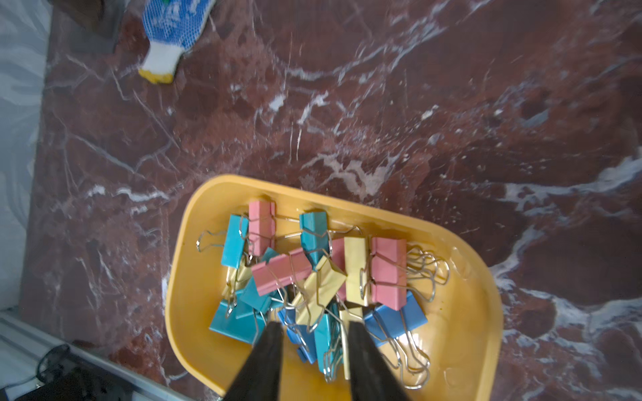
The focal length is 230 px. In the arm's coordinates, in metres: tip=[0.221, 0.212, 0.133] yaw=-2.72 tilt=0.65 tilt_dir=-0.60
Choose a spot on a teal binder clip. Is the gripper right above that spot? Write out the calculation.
Teal binder clip: pixel (244, 329)
Where the gripper would land: (358, 278)
Gap right in the picture ≈ -0.110 m
Gap up in the picture ≈ -0.055 m
Picture right, in the arm's axes = (cos(yaw), sin(yaw)) = (cos(-2.72), sin(-2.72)) = (-0.912, -0.409)
Picture up, in the arm's axes = (-sin(yaw), cos(yaw)) = (0.409, -0.912)
Move = gap right * picture right + gap up * picture up = -0.110 * (-0.912, -0.409) + (-0.055) * (0.409, -0.912) = (0.078, 0.095) m
Goal = tip + move = (0.221, 0.212) + (0.078, 0.095) = (0.299, 0.307) m
Length of the move = sqrt(0.078^2 + 0.095^2) = 0.123 m
Lined up (within 0.02 m)? 0.123 >= 0.02, so no
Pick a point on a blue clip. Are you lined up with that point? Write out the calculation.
Blue clip: pixel (313, 222)
Where the gripper would land: (358, 278)
Gap right in the picture ≈ -0.043 m
Gap up in the picture ≈ 0.041 m
Picture right, in the arm's axes = (cos(yaw), sin(yaw)) = (cos(-2.72), sin(-2.72)) = (-0.912, -0.409)
Picture up, in the arm's axes = (-sin(yaw), cos(yaw)) = (0.409, -0.912)
Move = gap right * picture right + gap up * picture up = -0.043 * (-0.912, -0.409) + 0.041 * (0.409, -0.912) = (0.056, -0.020) m
Goal = tip + move = (0.221, 0.212) + (0.056, -0.020) = (0.277, 0.192) m
Length of the move = sqrt(0.056^2 + (-0.020)^2) = 0.059 m
Lined up (within 0.02 m)? 0.059 >= 0.02, so no
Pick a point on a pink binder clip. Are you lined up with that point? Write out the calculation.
Pink binder clip: pixel (261, 230)
Where the gripper would land: (358, 278)
Gap right in the picture ≈ -0.095 m
Gap up in the picture ≈ 0.034 m
Picture right, in the arm's axes = (cos(yaw), sin(yaw)) = (cos(-2.72), sin(-2.72)) = (-0.912, -0.409)
Picture up, in the arm's axes = (-sin(yaw), cos(yaw)) = (0.409, -0.912)
Move = gap right * picture right + gap up * picture up = -0.095 * (-0.912, -0.409) + 0.034 * (0.409, -0.912) = (0.101, 0.008) m
Goal = tip + move = (0.221, 0.212) + (0.101, 0.008) = (0.322, 0.220) m
Length of the move = sqrt(0.101^2 + 0.008^2) = 0.101 m
Lined up (within 0.02 m)? 0.101 >= 0.02, so no
